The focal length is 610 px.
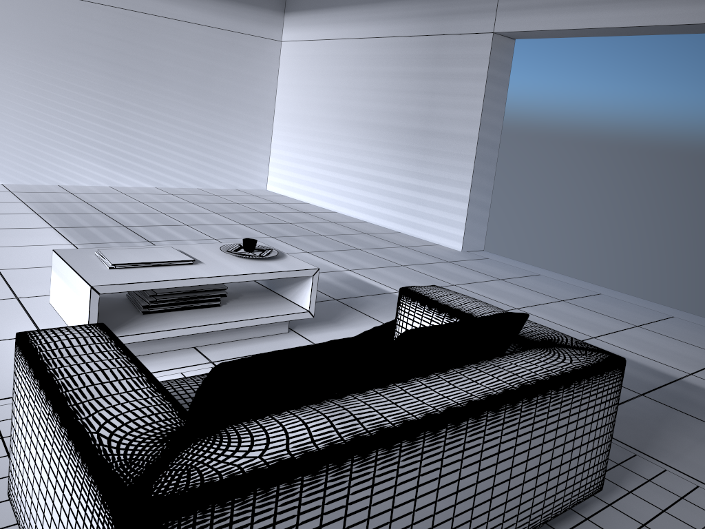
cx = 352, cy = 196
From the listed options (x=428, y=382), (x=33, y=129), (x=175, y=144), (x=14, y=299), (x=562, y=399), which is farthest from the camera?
(x=175, y=144)

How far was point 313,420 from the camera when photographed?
52.2 inches

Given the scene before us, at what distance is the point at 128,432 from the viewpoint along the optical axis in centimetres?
120

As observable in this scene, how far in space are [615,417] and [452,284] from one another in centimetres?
286

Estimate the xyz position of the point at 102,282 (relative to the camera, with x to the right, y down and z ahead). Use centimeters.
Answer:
(-109, 37, 264)

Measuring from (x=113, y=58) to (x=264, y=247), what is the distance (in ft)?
16.7

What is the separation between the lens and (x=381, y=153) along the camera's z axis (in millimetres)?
7235

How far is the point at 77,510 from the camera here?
1160mm

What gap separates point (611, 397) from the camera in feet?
6.45

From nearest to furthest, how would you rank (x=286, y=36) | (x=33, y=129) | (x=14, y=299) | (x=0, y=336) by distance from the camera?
(x=0, y=336), (x=14, y=299), (x=33, y=129), (x=286, y=36)

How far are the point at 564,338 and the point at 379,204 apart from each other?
17.0 feet

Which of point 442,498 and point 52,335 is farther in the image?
point 52,335

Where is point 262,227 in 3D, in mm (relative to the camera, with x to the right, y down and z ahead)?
(-930, 317, 6279)

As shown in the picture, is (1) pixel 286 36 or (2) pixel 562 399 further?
(1) pixel 286 36

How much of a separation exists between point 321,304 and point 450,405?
2517mm

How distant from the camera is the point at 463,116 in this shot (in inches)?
247

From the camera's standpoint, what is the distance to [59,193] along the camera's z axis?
6807 mm

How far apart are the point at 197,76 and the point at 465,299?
21.9 ft

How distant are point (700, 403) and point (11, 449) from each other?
3076 mm

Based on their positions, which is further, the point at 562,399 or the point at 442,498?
the point at 562,399

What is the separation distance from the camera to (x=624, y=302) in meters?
4.97

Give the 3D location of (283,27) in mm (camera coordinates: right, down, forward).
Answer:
(-1018, -2497, 8930)

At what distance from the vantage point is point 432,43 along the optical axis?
21.7ft
